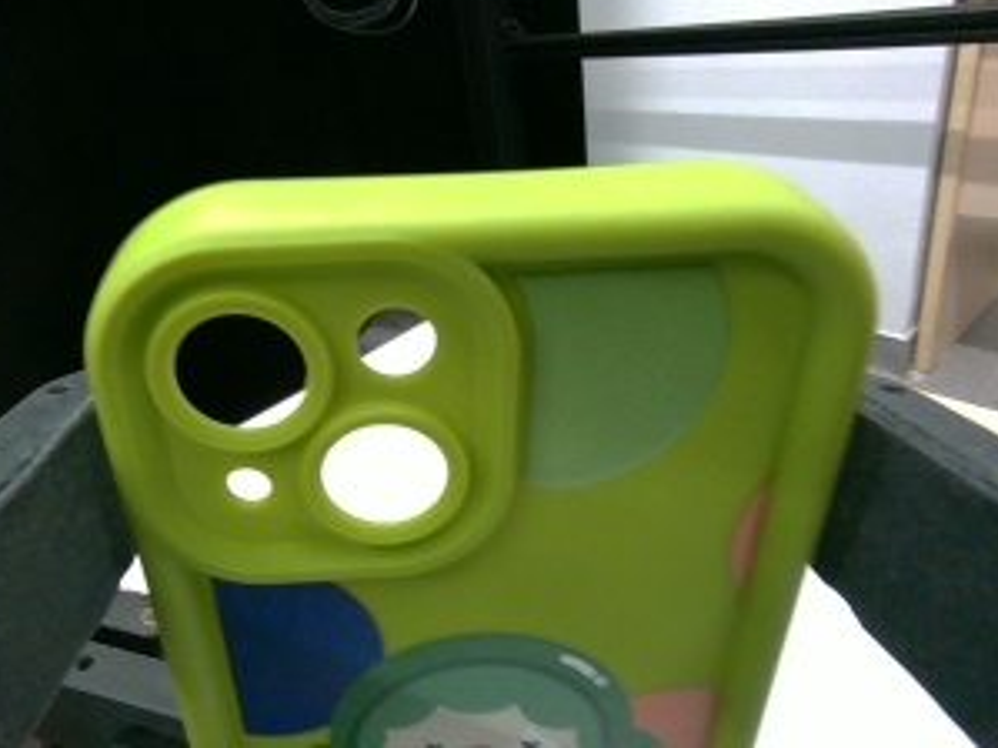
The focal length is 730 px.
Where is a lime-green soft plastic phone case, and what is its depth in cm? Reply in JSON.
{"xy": [472, 555], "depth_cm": 7.8}
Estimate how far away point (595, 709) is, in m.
0.090
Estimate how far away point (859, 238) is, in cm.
136.7
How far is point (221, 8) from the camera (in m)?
1.260
